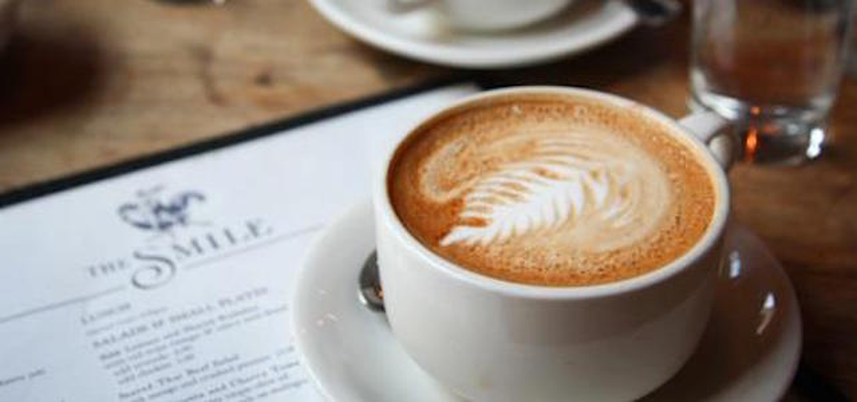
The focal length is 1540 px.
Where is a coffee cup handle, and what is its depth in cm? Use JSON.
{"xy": [711, 136], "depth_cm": 47.1}
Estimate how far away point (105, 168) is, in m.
0.56
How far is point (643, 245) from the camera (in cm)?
43.0
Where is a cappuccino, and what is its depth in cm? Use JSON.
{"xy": [551, 190], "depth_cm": 45.1}
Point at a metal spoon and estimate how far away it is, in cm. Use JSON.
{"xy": [371, 284], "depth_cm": 48.6}
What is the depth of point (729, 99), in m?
0.58
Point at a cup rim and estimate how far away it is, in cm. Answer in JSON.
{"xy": [571, 290], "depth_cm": 40.8}
